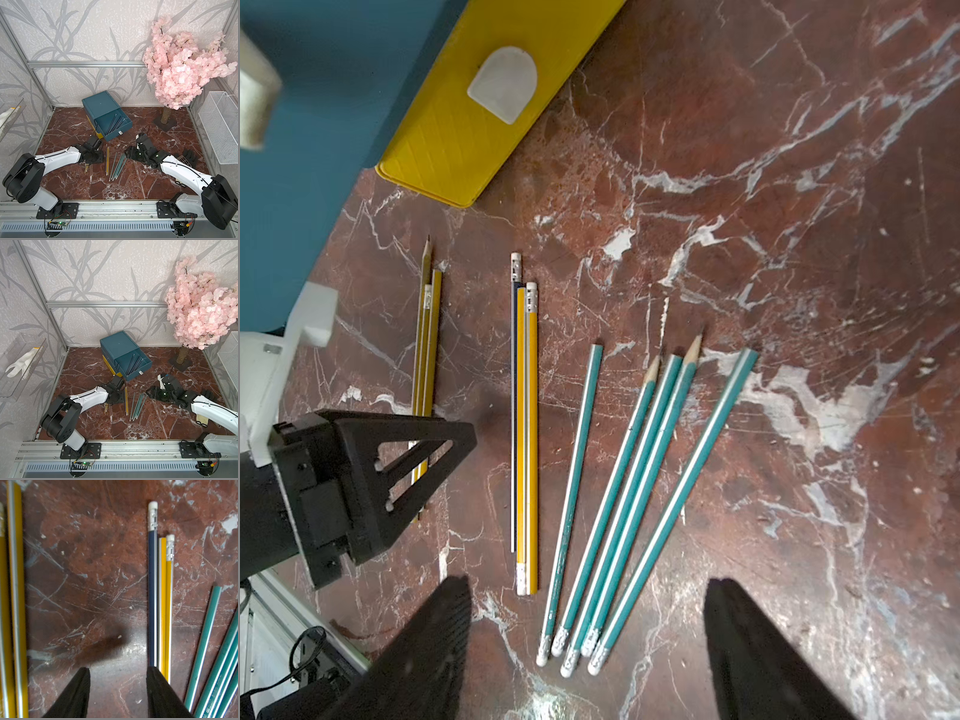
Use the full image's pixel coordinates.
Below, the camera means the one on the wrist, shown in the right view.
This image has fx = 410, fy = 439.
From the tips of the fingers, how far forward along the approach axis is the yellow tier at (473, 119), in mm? The yellow tier at (473, 119) is 227mm ahead.
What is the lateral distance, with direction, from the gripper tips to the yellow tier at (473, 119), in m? That's 0.073m to the left.
